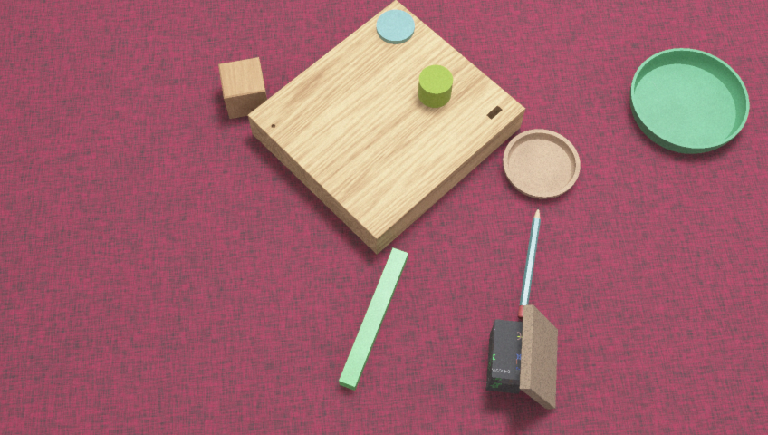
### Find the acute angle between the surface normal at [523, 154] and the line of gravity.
0°

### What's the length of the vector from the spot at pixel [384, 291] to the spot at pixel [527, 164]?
21.4 centimeters

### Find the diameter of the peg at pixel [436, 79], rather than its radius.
3.5 centimeters

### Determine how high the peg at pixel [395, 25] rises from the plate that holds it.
0.6 centimeters

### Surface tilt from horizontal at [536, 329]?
61°

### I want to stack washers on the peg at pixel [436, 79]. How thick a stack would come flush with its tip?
2.8 centimeters

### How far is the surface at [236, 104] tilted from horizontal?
90°

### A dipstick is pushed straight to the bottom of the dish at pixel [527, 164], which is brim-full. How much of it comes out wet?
0.9 centimeters

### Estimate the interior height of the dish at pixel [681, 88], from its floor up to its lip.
2.0 centimeters

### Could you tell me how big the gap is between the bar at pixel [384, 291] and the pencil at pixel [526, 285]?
11.9 centimeters

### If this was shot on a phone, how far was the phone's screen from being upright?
65°

